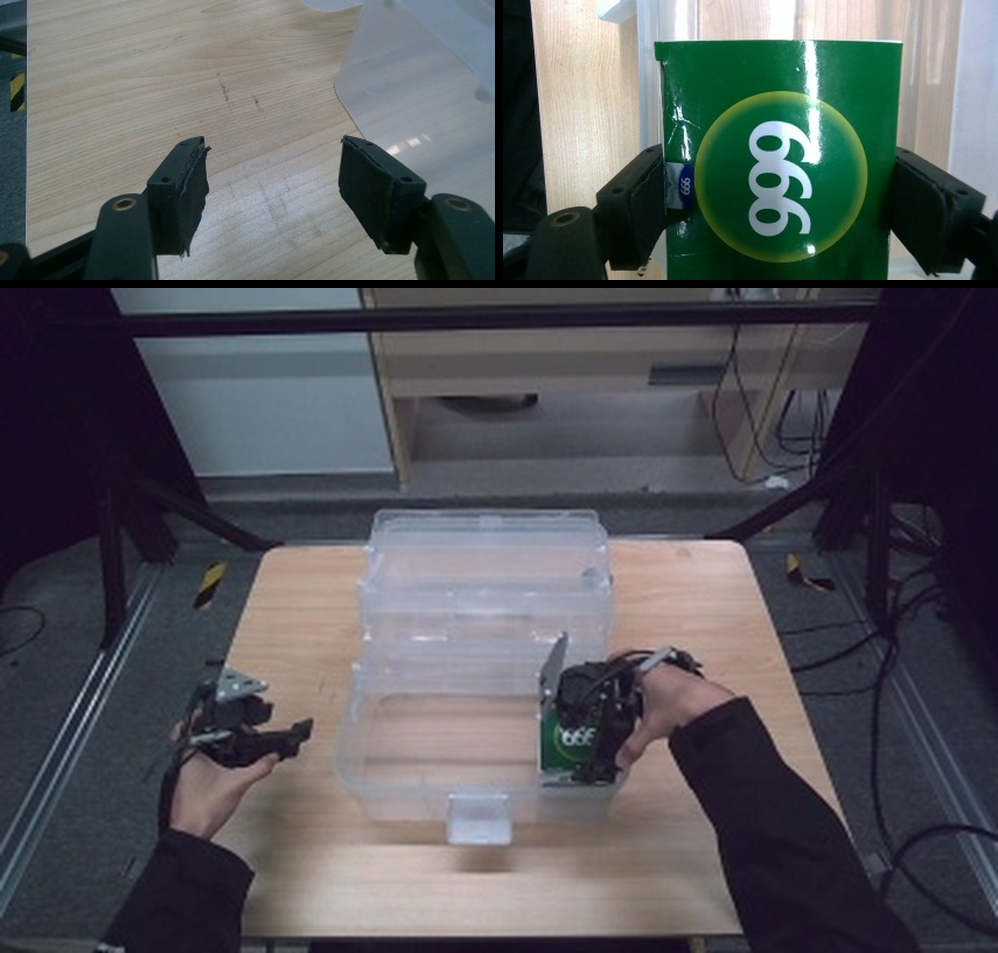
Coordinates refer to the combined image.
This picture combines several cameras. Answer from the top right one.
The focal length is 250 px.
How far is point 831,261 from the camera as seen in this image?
3.28 inches

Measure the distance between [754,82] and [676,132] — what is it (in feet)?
0.095

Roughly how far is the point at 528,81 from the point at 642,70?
144mm

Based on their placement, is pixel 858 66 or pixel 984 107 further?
pixel 984 107

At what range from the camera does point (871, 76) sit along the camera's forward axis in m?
0.076

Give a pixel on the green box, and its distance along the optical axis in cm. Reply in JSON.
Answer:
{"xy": [778, 157], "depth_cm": 7.8}

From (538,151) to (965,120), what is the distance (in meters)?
0.418

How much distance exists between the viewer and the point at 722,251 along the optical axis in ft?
0.275

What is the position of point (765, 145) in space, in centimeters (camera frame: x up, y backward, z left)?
(-0.2, -7.8, -0.5)

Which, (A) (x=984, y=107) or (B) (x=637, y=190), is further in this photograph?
(A) (x=984, y=107)

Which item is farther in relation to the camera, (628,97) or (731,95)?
(628,97)

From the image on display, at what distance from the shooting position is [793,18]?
194 millimetres

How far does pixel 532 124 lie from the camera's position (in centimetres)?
26.2

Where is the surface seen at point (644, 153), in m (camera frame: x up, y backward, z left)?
(-0.005, -0.085, 0.035)

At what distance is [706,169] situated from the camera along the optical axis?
0.262 ft

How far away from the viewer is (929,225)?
67 millimetres

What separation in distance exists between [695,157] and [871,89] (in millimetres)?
57

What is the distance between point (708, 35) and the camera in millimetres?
192
